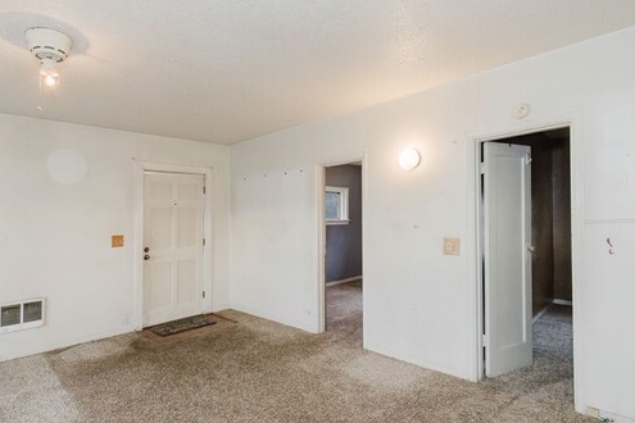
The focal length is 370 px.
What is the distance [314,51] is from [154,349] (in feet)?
10.4

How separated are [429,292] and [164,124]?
3.22m

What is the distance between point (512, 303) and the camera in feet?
11.0

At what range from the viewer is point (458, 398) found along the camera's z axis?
2.74 m

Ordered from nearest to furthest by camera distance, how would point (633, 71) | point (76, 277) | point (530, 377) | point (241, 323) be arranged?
point (633, 71)
point (530, 377)
point (76, 277)
point (241, 323)

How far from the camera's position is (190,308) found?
4795mm

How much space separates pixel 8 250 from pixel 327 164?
3351mm

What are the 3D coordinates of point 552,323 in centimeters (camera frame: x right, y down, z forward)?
(289, 141, 487)

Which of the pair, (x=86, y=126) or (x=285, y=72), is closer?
(x=285, y=72)

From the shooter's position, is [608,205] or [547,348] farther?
[547,348]

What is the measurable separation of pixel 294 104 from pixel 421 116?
115cm

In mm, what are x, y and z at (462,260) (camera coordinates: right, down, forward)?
(1149, 403, 3094)

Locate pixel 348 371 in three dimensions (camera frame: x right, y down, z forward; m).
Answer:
(0.25, 1.38, 3.18)

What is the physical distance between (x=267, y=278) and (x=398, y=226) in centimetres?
200

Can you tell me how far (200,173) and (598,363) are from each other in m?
4.41

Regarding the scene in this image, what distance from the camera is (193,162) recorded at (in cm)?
483

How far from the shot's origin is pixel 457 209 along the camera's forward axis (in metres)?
3.13

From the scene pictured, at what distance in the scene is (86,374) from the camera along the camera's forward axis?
9.66 feet

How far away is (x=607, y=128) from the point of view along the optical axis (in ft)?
8.19

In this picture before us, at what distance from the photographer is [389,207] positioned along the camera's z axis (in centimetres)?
354

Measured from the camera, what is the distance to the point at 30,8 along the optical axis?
1.75 metres

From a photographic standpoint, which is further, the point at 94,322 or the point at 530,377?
the point at 94,322

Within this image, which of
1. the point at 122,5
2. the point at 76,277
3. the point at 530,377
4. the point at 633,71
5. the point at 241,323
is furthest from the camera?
the point at 241,323
